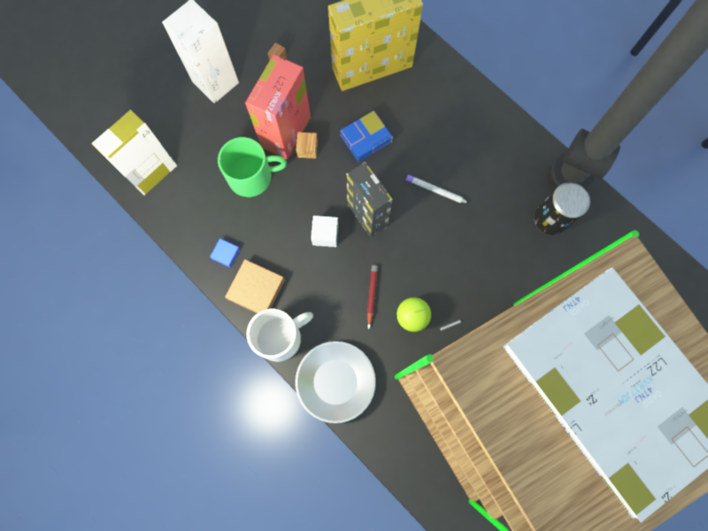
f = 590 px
farther one between pixel (x=31, y=7) and the box @ (x=372, y=38) ... pixel (x=31, y=7)
camera-to-mug @ (x=276, y=334) distance (cm) ... 111.3
Distance (the mug @ (x=276, y=334), the can @ (x=562, y=208)) (cm) ... 57.0
point-to-point distance pixel (x=565, y=365)–the box @ (x=372, y=38) (cm) ... 73.8
pixel (x=558, y=161) depth estimate (cm) ... 115.8
lens-to-pixel (x=113, y=49) distance (cm) ... 125.3
farther object (pixel (x=565, y=365) | pixel (x=330, y=261)) ... pixel (x=330, y=261)
the can @ (x=562, y=208) distance from viewpoint (cm) ... 104.5
